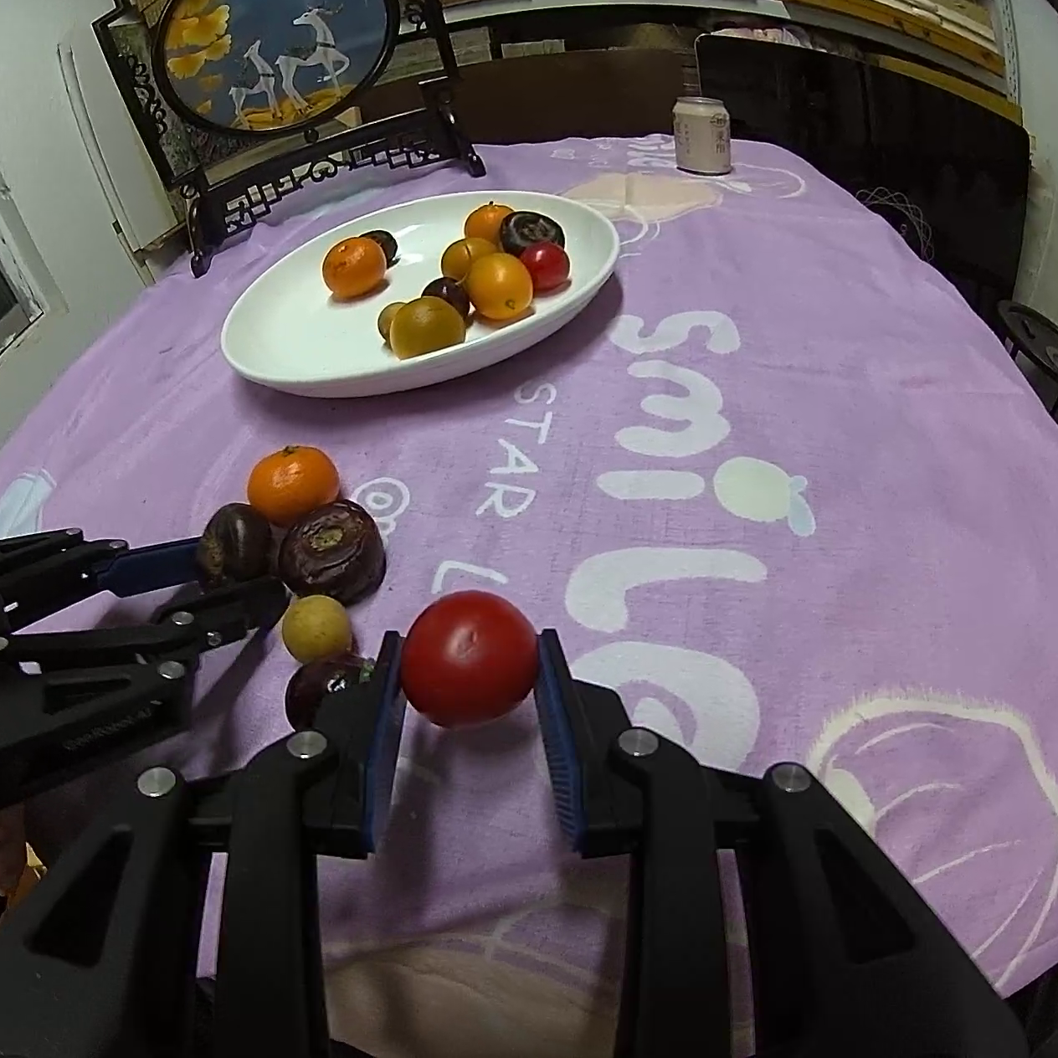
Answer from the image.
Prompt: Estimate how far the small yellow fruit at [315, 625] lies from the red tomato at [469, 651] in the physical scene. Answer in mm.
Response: 71

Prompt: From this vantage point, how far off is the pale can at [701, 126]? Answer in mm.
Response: 386

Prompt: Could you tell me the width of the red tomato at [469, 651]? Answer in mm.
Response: 29

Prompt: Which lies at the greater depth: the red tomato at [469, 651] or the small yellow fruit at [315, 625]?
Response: small yellow fruit

